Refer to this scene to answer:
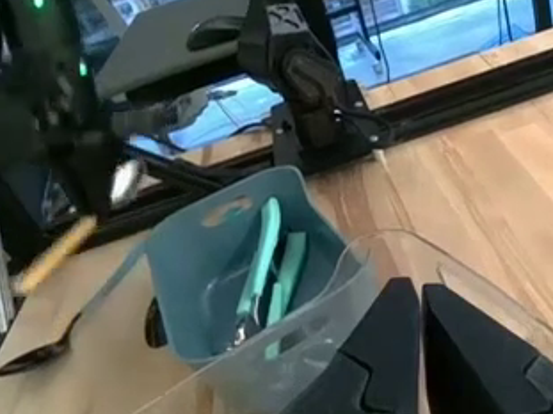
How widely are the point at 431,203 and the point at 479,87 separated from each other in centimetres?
21.0

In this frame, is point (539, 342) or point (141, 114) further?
point (141, 114)

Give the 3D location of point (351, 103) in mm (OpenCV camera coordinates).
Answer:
(94, -128, 706)

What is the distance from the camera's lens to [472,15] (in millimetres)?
3270

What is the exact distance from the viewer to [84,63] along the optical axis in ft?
1.642

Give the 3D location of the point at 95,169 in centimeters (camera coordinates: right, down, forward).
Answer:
(-14.9, -3.2, 51.8)

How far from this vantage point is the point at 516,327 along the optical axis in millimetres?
381

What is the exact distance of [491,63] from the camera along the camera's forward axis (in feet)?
2.444

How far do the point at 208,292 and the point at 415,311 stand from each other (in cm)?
45.9

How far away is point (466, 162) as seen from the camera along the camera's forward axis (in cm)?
57.3

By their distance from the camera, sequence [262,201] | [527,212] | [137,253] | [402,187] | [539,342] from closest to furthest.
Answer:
[539,342], [527,212], [262,201], [402,187], [137,253]

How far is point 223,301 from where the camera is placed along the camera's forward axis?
523mm

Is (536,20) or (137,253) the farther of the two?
(536,20)

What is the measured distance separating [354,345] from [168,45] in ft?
3.854

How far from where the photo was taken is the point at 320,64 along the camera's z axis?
24.42 inches

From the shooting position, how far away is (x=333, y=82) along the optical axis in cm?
63.3

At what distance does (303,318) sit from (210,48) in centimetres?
78.6
